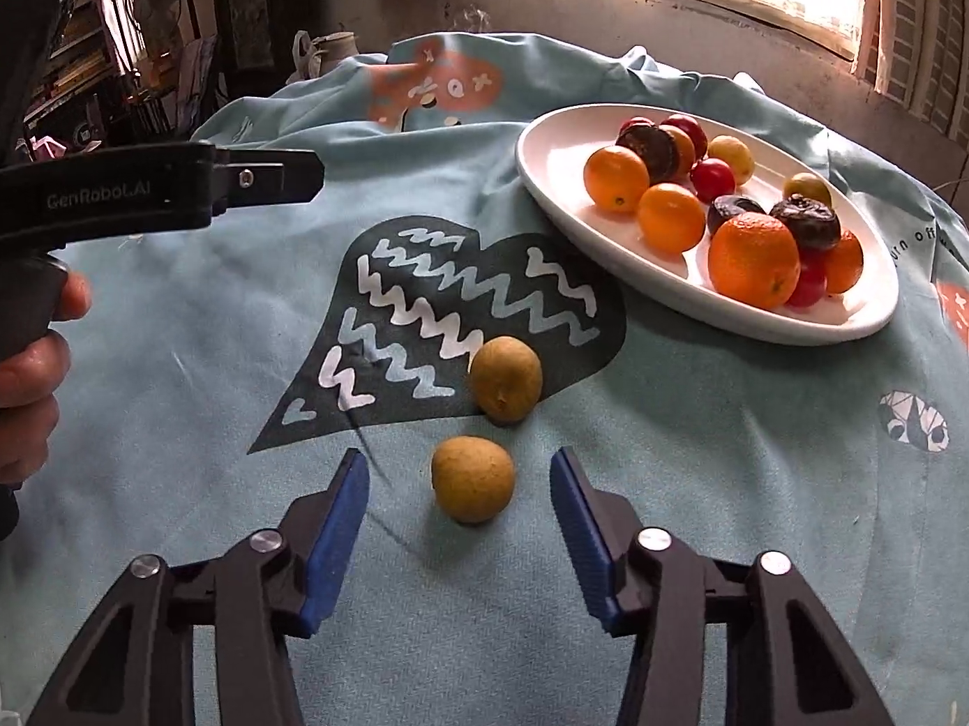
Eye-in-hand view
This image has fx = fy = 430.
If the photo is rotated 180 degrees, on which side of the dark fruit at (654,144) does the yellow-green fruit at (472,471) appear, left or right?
right

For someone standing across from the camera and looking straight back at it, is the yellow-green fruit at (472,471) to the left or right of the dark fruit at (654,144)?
right

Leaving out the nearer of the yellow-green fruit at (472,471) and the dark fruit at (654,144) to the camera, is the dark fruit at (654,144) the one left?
yes

